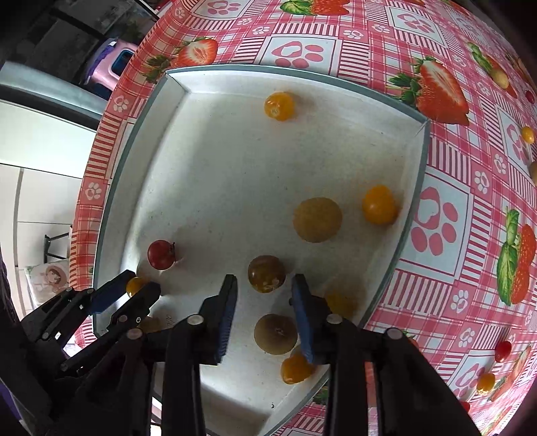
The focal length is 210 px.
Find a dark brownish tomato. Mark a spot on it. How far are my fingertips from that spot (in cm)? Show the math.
Where the fingertips would meet: at (265, 285), depth: about 12.9 cm
Dark brownish tomato: at (266, 273), depth: about 11.8 cm
Ahead = object depth - fingertip depth = 11.8 - 12.9 = -1.1 cm
Right of the fingertips: about 0.1 cm
Down from the fingertips: about -1.0 cm
Straight-line distance = sqrt(ahead^2 + right^2 + down^2) = sqrt((-1.1)^2 + 0.1^2 + (-1.0)^2) = 1.5 cm
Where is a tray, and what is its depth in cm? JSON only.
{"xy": [208, 174], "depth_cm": 14.9}
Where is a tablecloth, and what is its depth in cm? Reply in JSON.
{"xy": [436, 215], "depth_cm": 10.3}
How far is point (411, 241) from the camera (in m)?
0.108
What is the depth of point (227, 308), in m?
0.093
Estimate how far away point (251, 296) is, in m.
0.136
